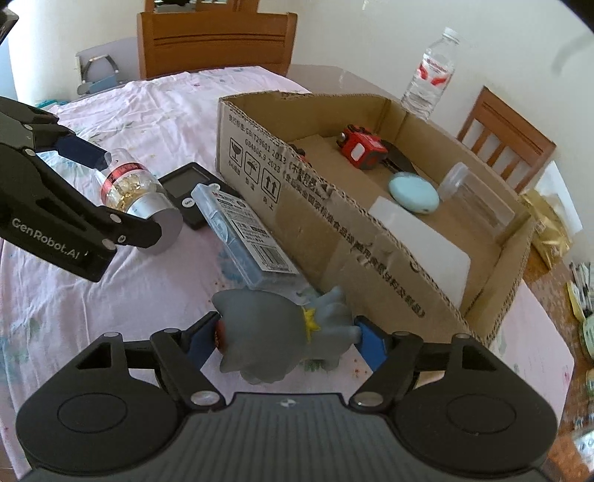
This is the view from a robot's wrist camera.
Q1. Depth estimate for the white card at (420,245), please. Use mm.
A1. 163 mm

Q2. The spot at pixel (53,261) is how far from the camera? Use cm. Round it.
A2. 8 cm

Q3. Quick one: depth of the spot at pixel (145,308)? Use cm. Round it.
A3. 16 cm

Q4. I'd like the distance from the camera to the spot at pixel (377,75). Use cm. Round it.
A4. 113 cm

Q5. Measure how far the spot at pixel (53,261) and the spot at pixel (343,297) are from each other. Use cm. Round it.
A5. 14 cm

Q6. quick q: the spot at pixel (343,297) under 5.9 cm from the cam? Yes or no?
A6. No

